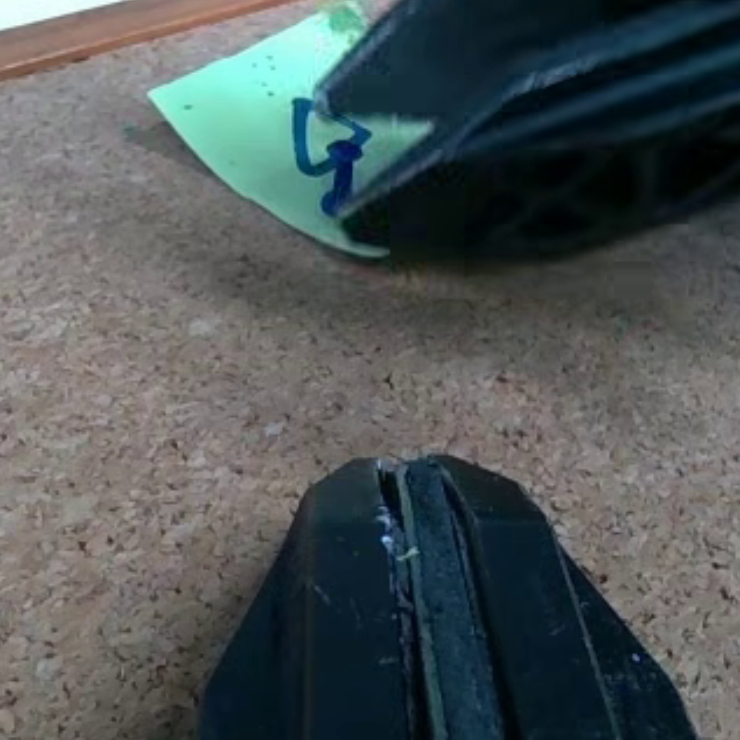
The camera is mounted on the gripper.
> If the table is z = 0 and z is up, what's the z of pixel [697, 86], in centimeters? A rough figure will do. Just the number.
5
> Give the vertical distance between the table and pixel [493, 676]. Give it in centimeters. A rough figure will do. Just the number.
3
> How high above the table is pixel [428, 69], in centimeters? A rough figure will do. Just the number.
2
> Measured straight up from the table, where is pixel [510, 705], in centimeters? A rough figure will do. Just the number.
3
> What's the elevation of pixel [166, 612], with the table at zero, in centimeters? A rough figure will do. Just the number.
0
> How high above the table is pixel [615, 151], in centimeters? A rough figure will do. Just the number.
4
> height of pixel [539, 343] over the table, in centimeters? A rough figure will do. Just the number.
0
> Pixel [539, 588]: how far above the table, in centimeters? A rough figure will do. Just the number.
3
